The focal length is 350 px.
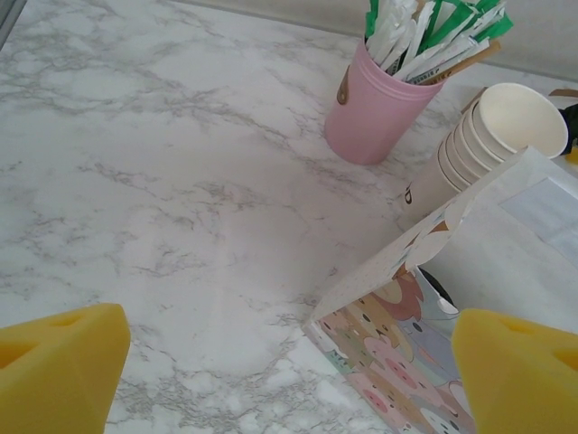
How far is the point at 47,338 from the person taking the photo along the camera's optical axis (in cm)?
7.2

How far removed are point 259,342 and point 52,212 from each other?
0.912ft

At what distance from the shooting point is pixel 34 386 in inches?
2.47

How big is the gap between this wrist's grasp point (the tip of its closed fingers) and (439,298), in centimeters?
9.0

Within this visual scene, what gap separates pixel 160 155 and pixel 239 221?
135 millimetres

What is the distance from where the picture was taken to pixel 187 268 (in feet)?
1.319

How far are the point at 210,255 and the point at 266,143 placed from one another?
0.178m

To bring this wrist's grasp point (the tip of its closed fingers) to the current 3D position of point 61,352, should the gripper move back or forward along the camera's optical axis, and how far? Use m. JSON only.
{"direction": "back", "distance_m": 0.026}

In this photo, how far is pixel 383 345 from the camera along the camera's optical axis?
0.239 meters

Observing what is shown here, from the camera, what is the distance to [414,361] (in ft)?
0.699

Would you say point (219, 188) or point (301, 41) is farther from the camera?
point (301, 41)

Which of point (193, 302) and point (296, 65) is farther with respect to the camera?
point (296, 65)

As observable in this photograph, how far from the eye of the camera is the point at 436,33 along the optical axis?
341mm

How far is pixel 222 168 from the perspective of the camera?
1.517ft

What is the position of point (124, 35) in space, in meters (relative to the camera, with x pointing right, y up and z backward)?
(-0.244, 0.270, -0.522)

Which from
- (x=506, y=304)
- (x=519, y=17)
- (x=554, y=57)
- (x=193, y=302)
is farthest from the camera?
(x=554, y=57)

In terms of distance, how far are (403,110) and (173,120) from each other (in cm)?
29.8

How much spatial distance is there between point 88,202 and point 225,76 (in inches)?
10.44

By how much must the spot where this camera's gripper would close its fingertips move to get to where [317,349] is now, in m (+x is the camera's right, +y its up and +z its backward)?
(0.033, -0.119, -0.297)

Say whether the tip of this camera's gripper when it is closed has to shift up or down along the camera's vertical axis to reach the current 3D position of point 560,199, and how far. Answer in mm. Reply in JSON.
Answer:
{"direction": "up", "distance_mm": 40}

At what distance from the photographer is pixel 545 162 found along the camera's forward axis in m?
0.198

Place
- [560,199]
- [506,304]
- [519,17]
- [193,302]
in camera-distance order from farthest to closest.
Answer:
[519,17], [193,302], [506,304], [560,199]

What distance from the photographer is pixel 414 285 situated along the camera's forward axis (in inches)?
6.53

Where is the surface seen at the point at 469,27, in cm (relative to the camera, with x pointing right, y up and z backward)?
(17.3, 17.9, -33.1)

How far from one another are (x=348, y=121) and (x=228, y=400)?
13.87 inches

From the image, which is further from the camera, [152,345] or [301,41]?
[301,41]

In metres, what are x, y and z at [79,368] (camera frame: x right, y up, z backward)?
(-0.045, -0.033, -0.075)
